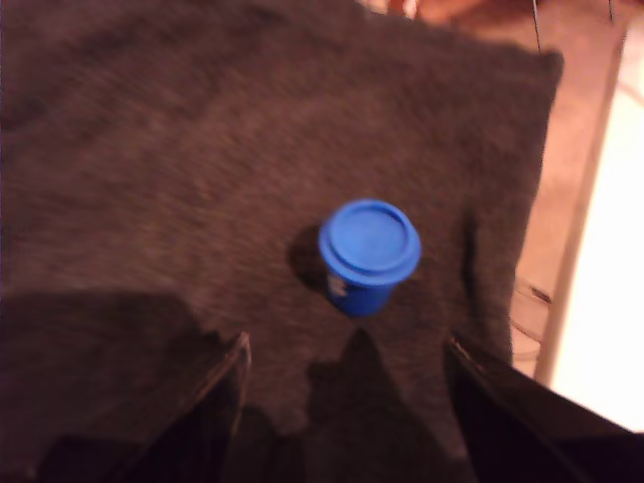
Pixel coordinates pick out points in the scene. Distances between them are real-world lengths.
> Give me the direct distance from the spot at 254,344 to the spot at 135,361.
4.3 cm
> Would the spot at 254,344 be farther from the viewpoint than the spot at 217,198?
Nope
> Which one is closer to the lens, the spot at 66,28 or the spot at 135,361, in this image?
The spot at 135,361
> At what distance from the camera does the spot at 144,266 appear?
19.1 cm
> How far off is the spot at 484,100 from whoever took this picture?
27.2 cm
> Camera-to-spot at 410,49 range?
30.0 cm
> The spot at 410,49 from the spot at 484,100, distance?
6.4 cm
